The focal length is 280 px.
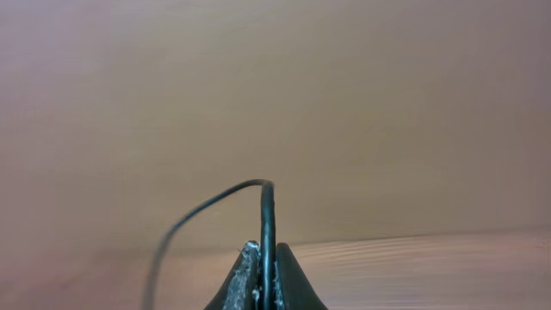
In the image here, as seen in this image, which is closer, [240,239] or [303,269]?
[303,269]

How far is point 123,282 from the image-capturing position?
60.7 cm

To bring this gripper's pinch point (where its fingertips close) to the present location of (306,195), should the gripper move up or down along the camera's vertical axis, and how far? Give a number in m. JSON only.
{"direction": "down", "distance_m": 0.045}

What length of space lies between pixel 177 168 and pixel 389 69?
0.401m

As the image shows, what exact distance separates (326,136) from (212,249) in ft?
1.242

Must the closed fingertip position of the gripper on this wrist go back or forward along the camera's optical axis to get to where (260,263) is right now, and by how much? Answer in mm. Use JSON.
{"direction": "back", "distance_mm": 18}

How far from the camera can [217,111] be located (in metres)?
0.460

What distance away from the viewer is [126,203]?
0.599m

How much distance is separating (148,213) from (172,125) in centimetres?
23.7

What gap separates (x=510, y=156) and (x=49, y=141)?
815 mm

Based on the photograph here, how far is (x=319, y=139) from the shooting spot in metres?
0.464

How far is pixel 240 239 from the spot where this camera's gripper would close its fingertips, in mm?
549

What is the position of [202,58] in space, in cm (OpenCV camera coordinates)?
(-10.5, -14.2, 41.7)

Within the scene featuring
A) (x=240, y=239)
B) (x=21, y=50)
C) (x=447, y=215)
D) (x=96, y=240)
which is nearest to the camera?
(x=21, y=50)

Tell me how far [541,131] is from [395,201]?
0.235 metres

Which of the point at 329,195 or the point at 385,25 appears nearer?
the point at 385,25

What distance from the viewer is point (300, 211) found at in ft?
1.811

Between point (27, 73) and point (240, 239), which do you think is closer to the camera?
point (27, 73)

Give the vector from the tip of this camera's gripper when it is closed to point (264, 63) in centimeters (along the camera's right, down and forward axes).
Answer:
(-1.2, -16.7, 31.4)

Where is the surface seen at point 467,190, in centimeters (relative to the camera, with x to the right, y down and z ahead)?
(34.0, 6.5, 48.3)

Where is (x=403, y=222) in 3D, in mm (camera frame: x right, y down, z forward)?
(252, 133, 538)

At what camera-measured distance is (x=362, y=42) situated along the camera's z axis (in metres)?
0.376

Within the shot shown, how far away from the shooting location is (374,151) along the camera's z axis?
0.463 m

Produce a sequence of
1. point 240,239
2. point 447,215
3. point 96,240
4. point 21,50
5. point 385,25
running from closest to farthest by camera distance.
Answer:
point 385,25 < point 21,50 < point 447,215 < point 240,239 < point 96,240

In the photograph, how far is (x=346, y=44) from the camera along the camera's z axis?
0.380m

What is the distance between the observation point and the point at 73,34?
1.379ft

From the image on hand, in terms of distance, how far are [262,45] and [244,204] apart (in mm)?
307
